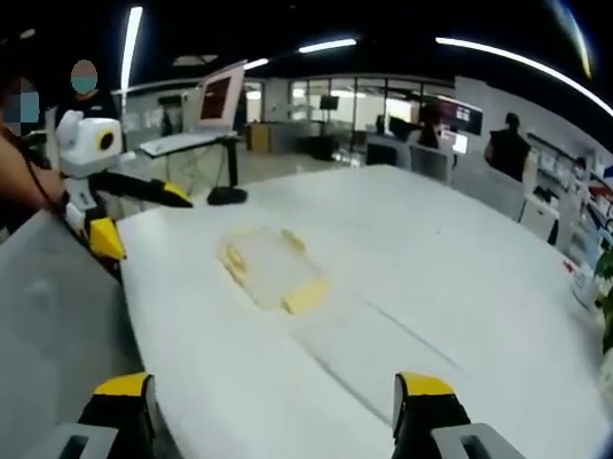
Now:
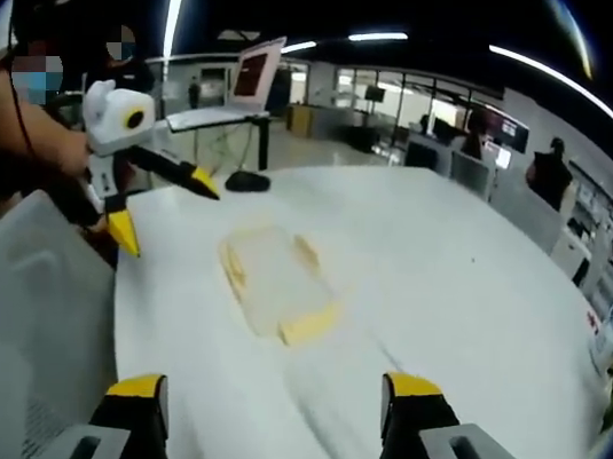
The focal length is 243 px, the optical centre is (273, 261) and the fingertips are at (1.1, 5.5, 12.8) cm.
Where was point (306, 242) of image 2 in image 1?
[292, 233]
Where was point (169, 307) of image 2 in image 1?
[180, 299]
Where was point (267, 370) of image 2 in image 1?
[279, 335]
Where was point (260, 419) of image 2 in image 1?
[282, 374]
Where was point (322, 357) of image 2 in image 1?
[325, 320]
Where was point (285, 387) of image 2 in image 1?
[298, 346]
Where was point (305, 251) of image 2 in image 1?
[291, 240]
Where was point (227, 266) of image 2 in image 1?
[226, 260]
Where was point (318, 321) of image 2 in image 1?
[315, 293]
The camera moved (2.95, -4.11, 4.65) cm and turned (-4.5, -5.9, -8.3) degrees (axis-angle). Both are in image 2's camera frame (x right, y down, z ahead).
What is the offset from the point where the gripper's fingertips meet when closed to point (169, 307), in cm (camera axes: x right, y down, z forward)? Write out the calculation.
Same point in image 1: (180, 299)
Lens distortion: small
Without the rotation = (180, 299) rotated by (4.5, 5.9, 8.3) degrees = (205, 267)
Shift in y = 267 - 307 = -40 px
Pixels from centre = 267 - 261 = 6 px
Depth = (focal length * move down - pixels from centre * move ahead) / shift = (243 * (-4.11) - 6 * 4.65) / (-40) = (-998.73 - 27.9) / (-40) = -1026.63 / (-40) = 25.7 cm
Right of the camera ≈ -12.0 cm
Down from the camera ≈ 5.2 cm
From the fingertips = (right, down, depth) - fingertips = (-12.0, 5.2, 25.7) - (1.1, 5.5, 12.8) = (-13.1, -0.3, 12.9) cm
Between the fingers? no
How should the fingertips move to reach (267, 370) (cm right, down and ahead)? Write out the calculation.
Same point in image 1: (279, 335)
Lens distortion: too large to triangulate
Depth by eye ≈ 21.2 cm
Right of the camera ≈ -0.5 cm
Down from the camera ≈ 10.2 cm
From the fingertips = (right, down, depth) - fingertips = (-0.5, 10.2, 21.2) - (1.1, 5.5, 12.8) = (-1.6, 4.7, 8.4) cm
Between the fingers? no
